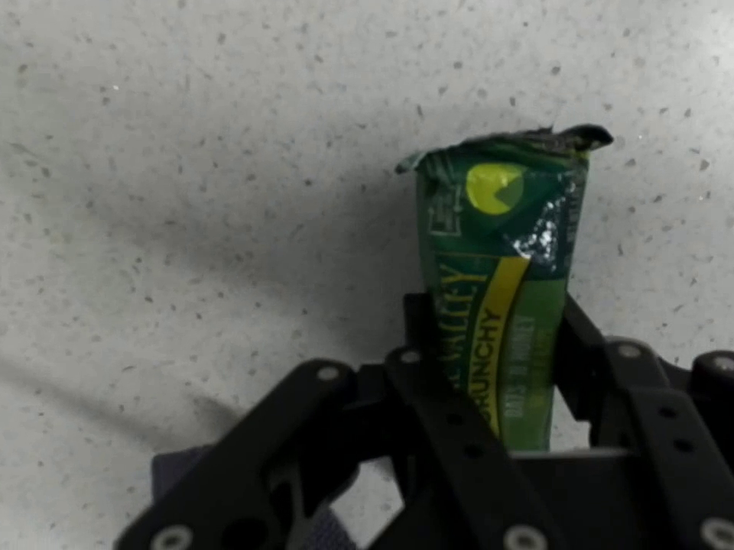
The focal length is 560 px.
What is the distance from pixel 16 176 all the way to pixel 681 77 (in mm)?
196

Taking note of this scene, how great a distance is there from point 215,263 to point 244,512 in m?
0.103

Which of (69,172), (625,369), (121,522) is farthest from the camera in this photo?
(121,522)

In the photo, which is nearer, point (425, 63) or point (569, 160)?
point (569, 160)

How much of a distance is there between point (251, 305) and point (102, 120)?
7.0cm

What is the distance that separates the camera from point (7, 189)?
0.175 m

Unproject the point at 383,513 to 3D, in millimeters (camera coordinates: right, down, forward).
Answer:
(6, 86, 201)

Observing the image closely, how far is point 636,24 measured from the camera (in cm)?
15.0

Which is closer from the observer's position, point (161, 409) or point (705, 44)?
point (705, 44)

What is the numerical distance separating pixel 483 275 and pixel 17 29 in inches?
5.70

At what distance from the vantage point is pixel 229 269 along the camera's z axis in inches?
6.92

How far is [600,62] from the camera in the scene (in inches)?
6.00

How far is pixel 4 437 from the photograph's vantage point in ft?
0.670

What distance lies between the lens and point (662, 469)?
3.22 inches

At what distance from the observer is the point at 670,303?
0.561 ft

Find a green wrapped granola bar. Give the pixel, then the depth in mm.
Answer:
(504,221), 128 mm

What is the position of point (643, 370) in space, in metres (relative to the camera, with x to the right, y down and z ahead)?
(0.059, 0.020, 0.117)

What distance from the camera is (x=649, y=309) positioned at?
0.172 metres
